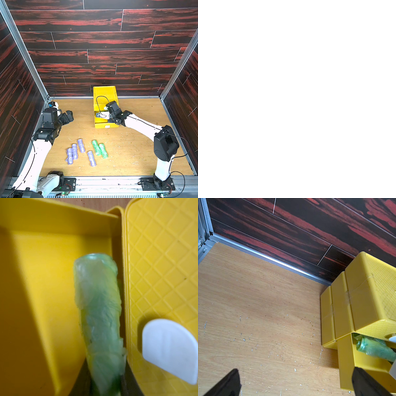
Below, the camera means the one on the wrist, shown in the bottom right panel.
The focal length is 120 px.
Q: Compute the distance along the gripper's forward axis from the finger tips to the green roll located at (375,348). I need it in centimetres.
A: 17.4
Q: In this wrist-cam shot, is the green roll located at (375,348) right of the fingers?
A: Yes.
